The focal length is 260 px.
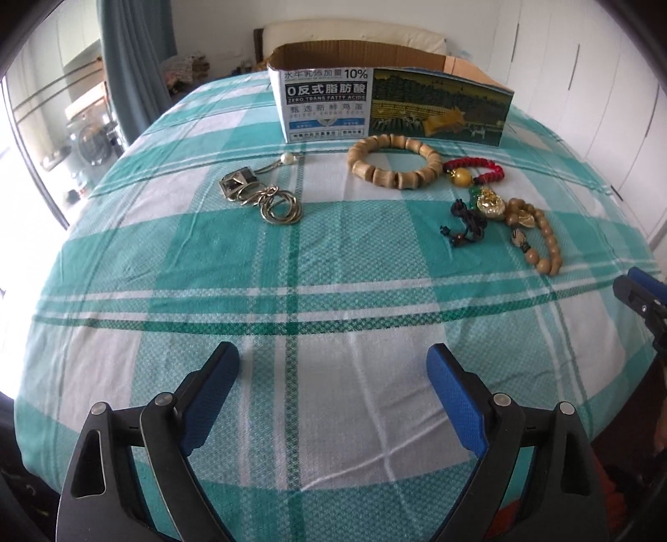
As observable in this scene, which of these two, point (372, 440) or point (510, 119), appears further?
point (510, 119)

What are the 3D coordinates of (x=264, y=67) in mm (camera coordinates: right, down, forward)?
(-526, -1651, 1487)

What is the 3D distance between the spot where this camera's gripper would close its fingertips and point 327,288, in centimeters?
2.9

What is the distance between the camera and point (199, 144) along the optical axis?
253 mm

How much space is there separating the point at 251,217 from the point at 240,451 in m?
0.145

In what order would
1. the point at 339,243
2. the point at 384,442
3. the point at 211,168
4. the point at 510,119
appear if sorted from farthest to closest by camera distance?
the point at 510,119
the point at 211,168
the point at 339,243
the point at 384,442

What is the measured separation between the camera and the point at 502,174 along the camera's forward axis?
0.671 ft

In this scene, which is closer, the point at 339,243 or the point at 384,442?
the point at 384,442

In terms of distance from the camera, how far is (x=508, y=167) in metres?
0.228

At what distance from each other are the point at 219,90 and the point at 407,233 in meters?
0.573

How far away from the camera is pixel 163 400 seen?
2.52 inches

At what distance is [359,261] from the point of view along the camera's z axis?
14.7 centimetres

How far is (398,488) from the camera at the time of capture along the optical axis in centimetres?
7.9

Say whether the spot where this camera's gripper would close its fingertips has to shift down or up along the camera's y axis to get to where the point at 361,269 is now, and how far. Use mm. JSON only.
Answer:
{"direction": "up", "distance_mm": 39}

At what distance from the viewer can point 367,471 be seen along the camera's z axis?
0.084m

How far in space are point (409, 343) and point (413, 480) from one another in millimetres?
67

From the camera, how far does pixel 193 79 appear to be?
1.466m

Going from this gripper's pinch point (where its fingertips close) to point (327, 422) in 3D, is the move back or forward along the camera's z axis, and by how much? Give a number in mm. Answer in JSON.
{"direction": "back", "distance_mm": 32}

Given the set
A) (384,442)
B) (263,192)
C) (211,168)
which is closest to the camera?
(384,442)

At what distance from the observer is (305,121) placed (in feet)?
0.717

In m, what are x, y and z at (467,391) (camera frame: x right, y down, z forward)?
(0.047, 0.039, 0.073)

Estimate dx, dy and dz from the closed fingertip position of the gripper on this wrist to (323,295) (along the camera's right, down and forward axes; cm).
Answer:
(-0.4, -2.5, 0.5)

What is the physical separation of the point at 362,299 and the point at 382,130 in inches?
7.80

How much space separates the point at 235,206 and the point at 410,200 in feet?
0.432

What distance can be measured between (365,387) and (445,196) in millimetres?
159

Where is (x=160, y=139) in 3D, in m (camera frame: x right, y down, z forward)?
(-0.258, -0.207, 0.285)

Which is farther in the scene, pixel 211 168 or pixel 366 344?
pixel 211 168
